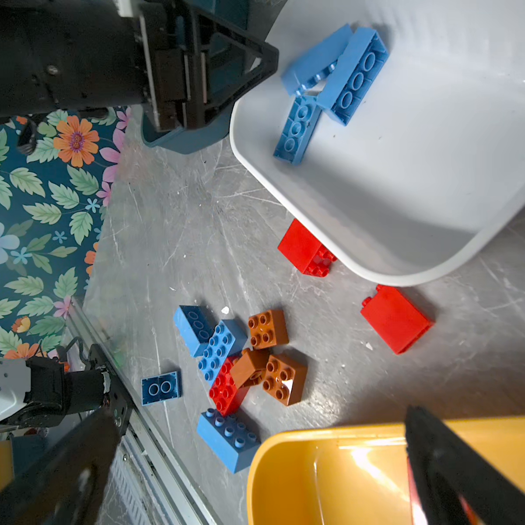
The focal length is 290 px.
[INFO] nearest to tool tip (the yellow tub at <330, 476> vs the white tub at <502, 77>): yellow tub
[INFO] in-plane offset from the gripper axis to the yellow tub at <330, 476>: right by 2.4 inches, down by 6.7 inches
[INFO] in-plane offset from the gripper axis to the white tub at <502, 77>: right by 6.6 inches, up by 3.9 inches
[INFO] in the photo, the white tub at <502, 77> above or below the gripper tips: above
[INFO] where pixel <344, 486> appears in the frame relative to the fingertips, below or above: below
